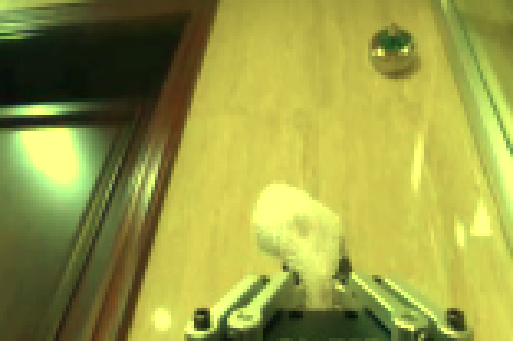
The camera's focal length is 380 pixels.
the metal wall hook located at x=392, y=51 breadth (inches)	3.5
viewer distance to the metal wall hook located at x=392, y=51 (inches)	28.4
